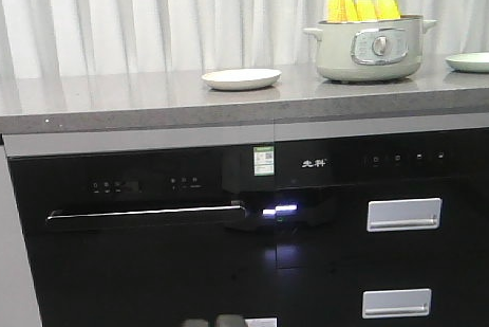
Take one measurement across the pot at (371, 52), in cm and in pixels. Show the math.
Real size ≈ 12.2 cm
Endpoints: (369, 21), (373, 79)
Size in pixels = √((373 − 369)² + (79 − 21)²) = 58 px
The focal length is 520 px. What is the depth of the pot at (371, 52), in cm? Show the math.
Depth = focal length × real size / size in pixels = 520 × 12.2 / 58 = 109.4 cm
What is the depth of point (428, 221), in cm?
120.9
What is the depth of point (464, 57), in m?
1.355
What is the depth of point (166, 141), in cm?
113.1
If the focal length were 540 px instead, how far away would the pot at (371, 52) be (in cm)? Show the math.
Depth = focal length × real size / size in pixels = 540 × 12.2 / 58 = 113.6 cm
